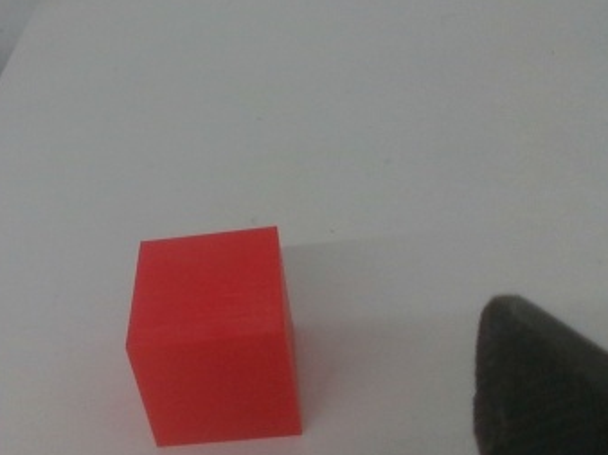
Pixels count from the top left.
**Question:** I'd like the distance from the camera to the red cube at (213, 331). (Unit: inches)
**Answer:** 9.8

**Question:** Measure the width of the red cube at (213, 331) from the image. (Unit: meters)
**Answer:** 0.052

